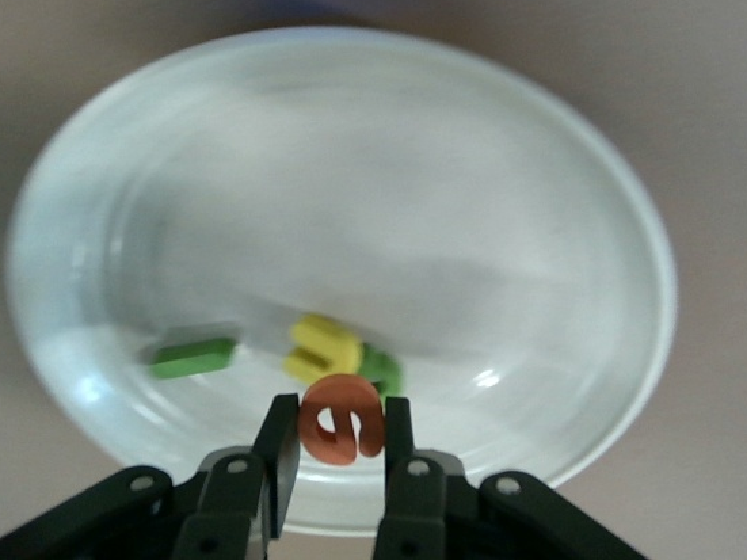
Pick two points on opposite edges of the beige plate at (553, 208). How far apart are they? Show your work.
True size: about 18.5 cm
Edges: (9, 249), (673, 261)
Size in the image = sqrt((673 - 9)^2 + (261 - 249)^2) = 664 px
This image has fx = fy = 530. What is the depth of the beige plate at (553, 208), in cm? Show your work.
Depth = focal length * true size / size in the image = 530 * 18.5 / 664 = 14.8 cm
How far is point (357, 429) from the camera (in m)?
0.156
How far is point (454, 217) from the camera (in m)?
0.162
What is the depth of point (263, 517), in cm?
11.4
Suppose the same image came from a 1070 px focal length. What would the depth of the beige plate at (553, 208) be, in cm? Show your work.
Depth = focal length * true size / size in the image = 1070 * 18.5 / 664 = 29.8 cm
